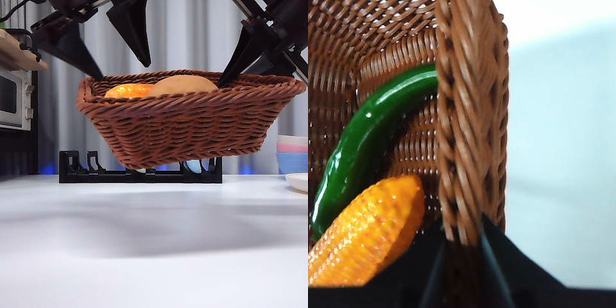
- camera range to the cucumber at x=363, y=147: 20.7 centimeters
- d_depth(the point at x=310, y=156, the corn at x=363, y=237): 8.5 centimeters
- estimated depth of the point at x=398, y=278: 8.3 centimeters
